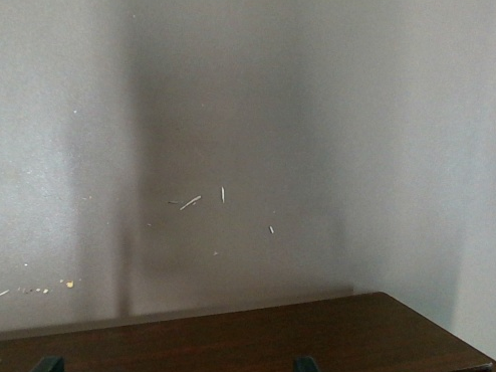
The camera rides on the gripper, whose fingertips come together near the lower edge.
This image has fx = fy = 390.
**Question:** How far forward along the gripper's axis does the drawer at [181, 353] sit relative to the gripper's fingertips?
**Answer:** 7.4 centimeters.

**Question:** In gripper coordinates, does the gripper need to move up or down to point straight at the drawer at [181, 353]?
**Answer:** Down.

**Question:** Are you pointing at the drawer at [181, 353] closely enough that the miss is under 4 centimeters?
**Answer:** Yes.

